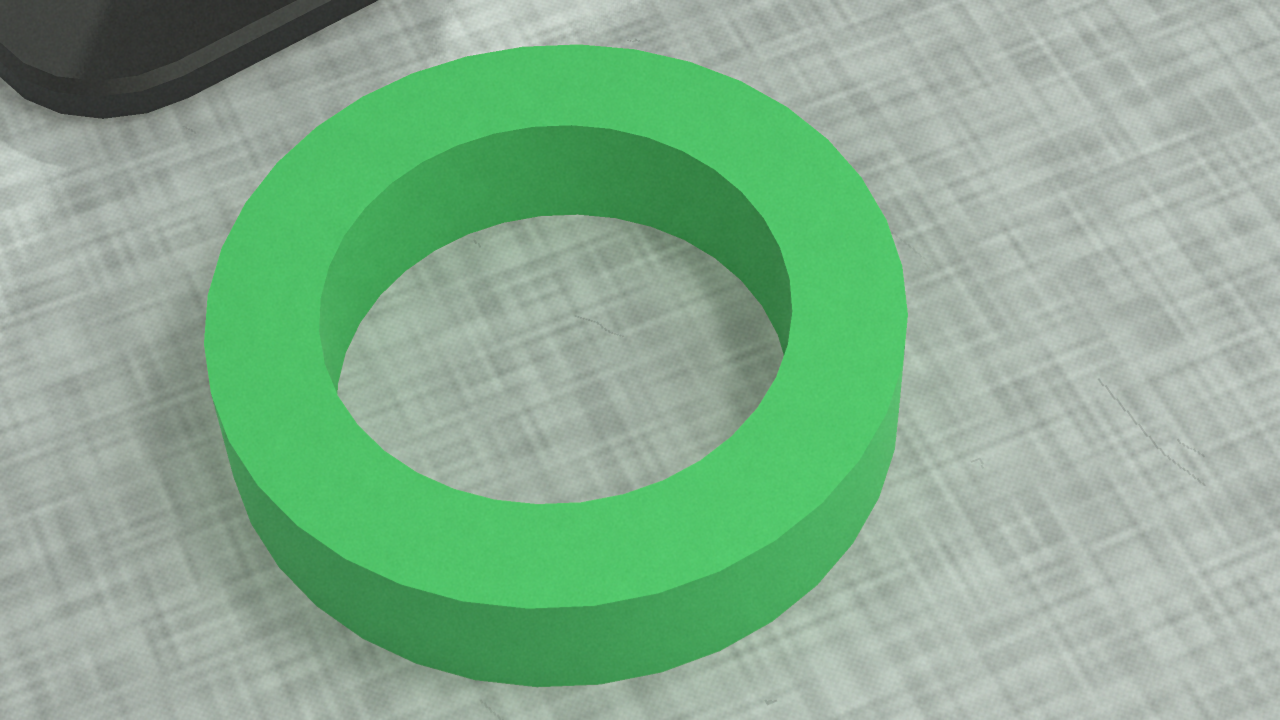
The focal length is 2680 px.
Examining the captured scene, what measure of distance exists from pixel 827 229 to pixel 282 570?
104 millimetres

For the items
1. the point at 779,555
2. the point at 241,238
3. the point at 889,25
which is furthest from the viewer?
the point at 889,25

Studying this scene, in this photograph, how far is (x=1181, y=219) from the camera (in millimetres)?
468

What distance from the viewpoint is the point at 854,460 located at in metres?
0.412

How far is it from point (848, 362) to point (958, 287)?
0.046m

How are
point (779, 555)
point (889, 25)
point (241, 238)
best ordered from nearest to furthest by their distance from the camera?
point (779, 555), point (241, 238), point (889, 25)

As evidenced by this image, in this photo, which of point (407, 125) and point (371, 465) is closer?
point (371, 465)

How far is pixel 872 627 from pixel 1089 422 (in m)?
0.054

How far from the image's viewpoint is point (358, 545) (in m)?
0.405

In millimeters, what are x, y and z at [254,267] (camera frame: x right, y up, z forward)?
(-63, 15, 437)

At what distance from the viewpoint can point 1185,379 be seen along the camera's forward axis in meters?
0.448

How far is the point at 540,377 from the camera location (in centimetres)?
45.2

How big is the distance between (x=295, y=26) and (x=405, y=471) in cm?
11.5

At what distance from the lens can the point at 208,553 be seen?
43.3cm

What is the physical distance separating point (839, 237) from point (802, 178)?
0.014m

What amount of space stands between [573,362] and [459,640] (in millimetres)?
64

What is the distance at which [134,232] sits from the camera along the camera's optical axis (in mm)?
473

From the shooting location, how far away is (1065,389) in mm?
448

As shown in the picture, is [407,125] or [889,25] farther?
[889,25]

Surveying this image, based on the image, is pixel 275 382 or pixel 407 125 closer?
pixel 275 382

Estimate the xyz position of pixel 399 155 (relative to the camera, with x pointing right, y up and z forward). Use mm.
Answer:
(-40, 34, 450)

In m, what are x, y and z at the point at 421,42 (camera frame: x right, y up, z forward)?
(-0.041, 0.059, 0.497)

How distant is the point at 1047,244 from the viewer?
0.466m
